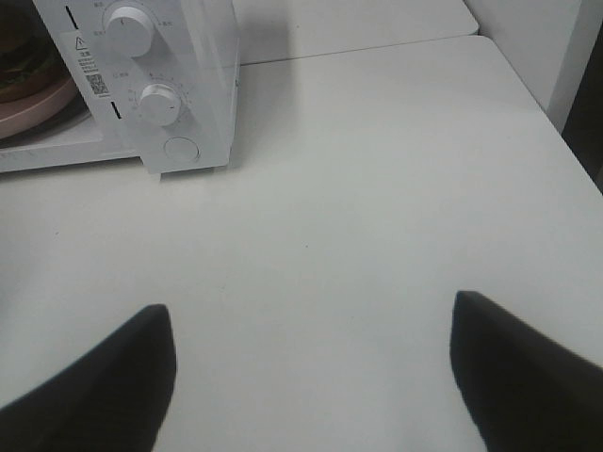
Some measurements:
Hey, is the small round button at x=160, y=104 within 20 centimeters of your fingertips right now? Answer yes or no.
Answer:
no
Hey, is the microwave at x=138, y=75 within 80 centimeters of your fingertips right now? Answer yes or no.
Answer:
yes
